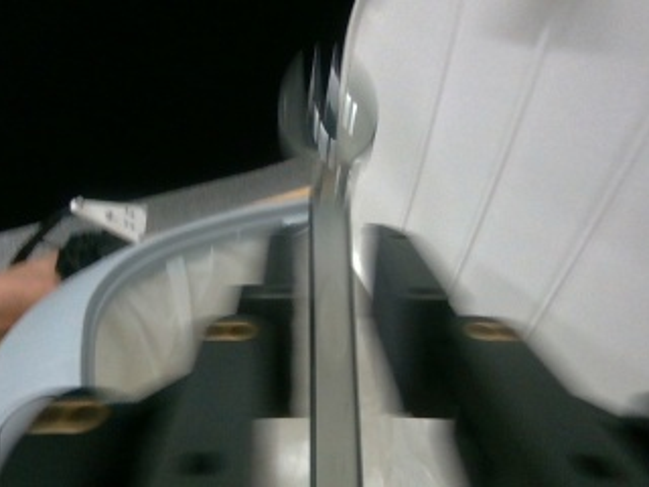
Input: What depth does the camera see the point at 222,147 at in cm? Use a full sentence.
Output: The camera is separated from the point at 222,147 by 138.1 cm.
Input: Compute the norm of the vector from the point at 370,53 to the point at 222,147. Give it in cm. Use a full sentence.
Output: A string stretched from the point at 370,53 to the point at 222,147 would measure 127.4 cm.
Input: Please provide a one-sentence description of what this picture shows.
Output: The picture shows the dark jaws of a gripper with shiny metal cutlery between them, above what appears to be a lined container with a pale rim, beside a white panelled surface, with part of a person's arm visible at the left.
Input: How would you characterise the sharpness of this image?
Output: The image is noticeably blurred, particularly around the gripper's jaws.
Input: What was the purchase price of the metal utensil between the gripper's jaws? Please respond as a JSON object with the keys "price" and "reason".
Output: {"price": null, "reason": "The price of the utensil cannot be determined from the photograph."}
Input: Tell me which of the point at 370,53 and the point located at 550,183 is more distant from the lens. Use a full sentence.
Output: Depth comparison of the point at 370,53 and the point located at 550,183: the farther is the point at 370,53.
